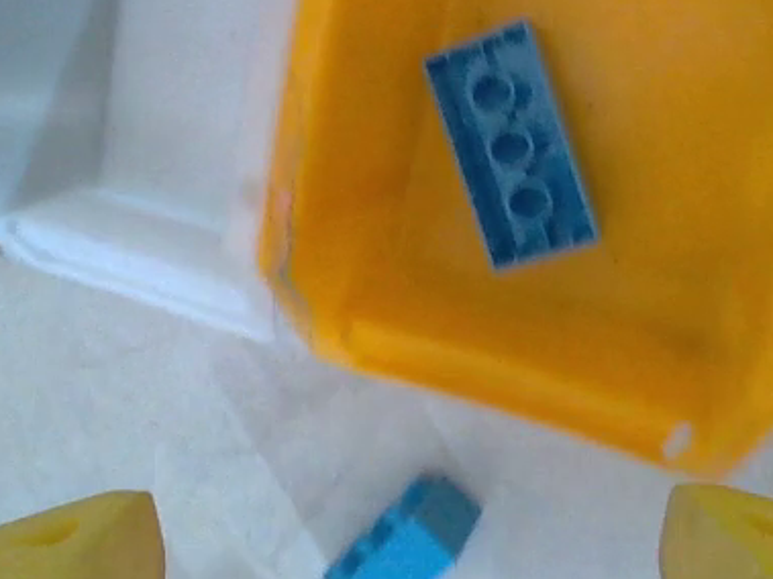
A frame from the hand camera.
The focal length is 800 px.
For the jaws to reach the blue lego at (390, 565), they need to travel 0.4 cm left, 13.2 cm down and 10.8 cm forward.
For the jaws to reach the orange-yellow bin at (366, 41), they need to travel 1.0 cm left, 2.6 cm up and 12.9 cm forward.
